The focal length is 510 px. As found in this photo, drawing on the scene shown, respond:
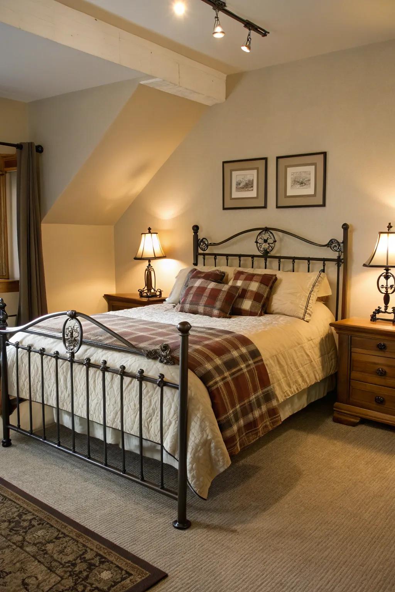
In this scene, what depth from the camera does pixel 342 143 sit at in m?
3.78

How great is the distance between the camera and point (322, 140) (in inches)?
153

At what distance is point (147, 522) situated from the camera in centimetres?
225

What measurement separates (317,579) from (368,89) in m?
3.17

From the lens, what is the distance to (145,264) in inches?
204

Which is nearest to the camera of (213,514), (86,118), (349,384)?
(213,514)

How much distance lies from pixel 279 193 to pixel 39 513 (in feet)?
9.68

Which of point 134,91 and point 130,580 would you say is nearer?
point 130,580

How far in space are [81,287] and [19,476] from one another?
2.67 metres

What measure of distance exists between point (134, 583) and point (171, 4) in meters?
2.86

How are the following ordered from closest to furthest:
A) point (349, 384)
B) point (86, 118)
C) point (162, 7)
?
point (162, 7)
point (349, 384)
point (86, 118)

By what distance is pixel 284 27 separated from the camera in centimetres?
323

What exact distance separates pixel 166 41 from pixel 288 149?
49.9 inches

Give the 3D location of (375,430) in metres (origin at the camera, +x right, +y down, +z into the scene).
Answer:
(1.16, 0.88, 3.30)

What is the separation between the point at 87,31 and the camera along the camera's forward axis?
3.04 m

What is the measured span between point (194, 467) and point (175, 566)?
0.40 m

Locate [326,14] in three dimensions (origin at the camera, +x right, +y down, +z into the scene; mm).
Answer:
(774, -1694, 3047)

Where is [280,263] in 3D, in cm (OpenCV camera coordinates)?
(68, -27, 417)

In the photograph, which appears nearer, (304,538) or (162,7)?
(304,538)

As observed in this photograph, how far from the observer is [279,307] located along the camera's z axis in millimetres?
3656

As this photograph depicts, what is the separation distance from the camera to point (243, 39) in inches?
134

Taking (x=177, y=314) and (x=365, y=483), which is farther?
(x=177, y=314)

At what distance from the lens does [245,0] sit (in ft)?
9.22
